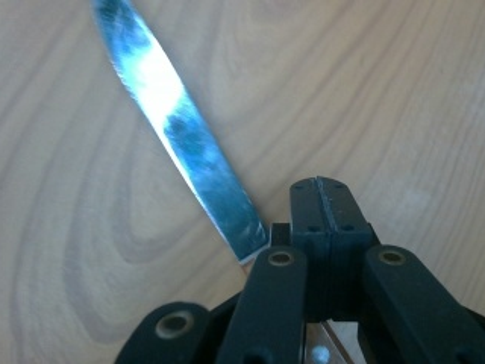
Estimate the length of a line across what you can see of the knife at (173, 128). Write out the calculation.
True size ≈ 1.5 cm
Edge pixels: (159, 137), (199, 112)
Size in pixels = sqrt((199 - 159)^2 + (137 - 112)^2) = 47 px
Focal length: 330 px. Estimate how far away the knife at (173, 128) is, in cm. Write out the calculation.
Distance from the camera = focal length * true size / size in pixels = 330 * 1.5 / 47 = 10.5 cm
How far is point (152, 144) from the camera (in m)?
0.110
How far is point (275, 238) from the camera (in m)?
0.082
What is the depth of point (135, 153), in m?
0.109
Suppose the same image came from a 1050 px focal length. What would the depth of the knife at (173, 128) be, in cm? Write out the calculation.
Distance from the camera = focal length * true size / size in pixels = 1050 * 1.5 / 47 = 33.5 cm
